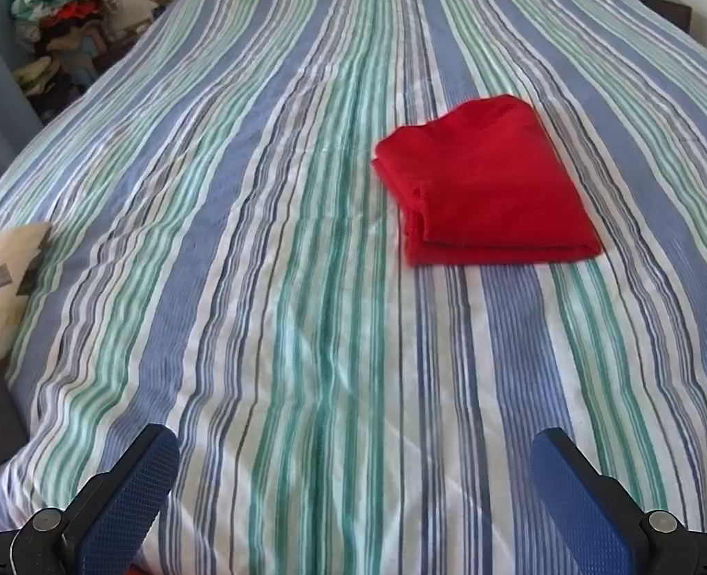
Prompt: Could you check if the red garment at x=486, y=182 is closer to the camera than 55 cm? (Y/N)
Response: Y

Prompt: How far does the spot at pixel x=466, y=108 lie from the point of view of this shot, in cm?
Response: 51.0 cm

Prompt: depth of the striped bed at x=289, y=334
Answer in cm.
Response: 36.3 cm

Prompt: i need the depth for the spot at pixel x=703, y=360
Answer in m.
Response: 0.280 m

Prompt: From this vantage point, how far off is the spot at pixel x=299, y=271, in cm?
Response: 40.2 cm

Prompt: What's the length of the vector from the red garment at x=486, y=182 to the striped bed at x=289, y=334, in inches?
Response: 9.7 in

